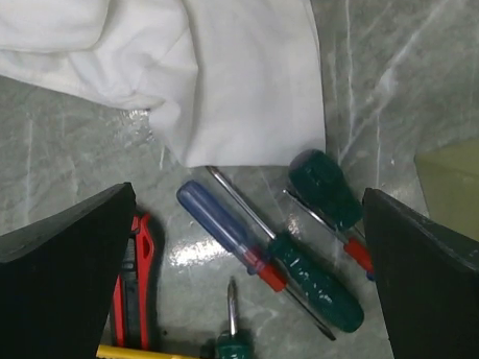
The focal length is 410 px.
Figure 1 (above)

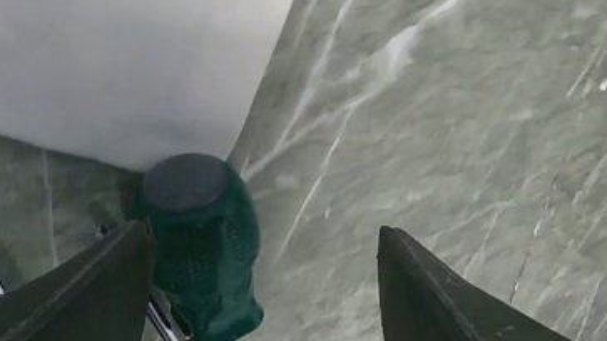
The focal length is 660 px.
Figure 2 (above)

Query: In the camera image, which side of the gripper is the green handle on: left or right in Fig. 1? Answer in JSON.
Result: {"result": "right"}
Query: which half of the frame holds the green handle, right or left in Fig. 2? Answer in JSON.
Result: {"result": "left"}
